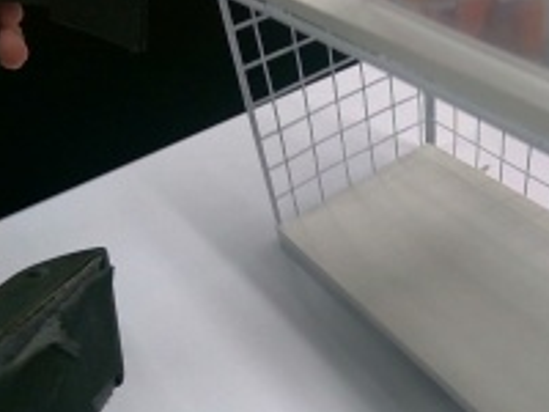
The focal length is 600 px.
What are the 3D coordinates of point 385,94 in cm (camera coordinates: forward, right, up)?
(59.1, 11.2, 11.1)

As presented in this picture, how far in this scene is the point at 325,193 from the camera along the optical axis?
1.594ft

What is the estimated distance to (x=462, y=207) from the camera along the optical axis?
1.381 feet

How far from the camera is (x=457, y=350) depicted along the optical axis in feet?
1.078

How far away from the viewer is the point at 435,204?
1.408 ft

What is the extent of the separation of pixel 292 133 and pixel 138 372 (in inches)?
10.65

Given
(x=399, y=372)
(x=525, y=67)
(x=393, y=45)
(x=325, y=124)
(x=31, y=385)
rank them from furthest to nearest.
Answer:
(x=325, y=124), (x=399, y=372), (x=393, y=45), (x=525, y=67), (x=31, y=385)

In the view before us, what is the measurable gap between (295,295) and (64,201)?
0.838ft

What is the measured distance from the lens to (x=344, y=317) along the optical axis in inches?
15.21

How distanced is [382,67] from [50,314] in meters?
0.192

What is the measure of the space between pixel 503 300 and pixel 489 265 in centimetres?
3.1

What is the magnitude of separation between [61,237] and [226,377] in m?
0.221

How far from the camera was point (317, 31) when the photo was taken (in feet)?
0.903

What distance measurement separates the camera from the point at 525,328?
1.080 feet

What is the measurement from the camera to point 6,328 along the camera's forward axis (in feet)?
0.223

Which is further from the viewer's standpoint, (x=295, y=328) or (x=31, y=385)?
(x=295, y=328)

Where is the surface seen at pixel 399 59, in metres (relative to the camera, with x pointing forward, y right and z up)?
(0.225, 0.048, 0.056)

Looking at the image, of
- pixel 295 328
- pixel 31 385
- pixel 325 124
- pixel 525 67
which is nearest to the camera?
pixel 31 385

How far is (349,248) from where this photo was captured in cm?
41.4

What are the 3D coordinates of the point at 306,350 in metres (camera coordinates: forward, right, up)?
(0.373, 0.021, -0.091)

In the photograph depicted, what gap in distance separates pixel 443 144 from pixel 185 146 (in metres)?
0.246

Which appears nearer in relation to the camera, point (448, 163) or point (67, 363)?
point (67, 363)

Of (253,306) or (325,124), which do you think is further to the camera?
(325,124)
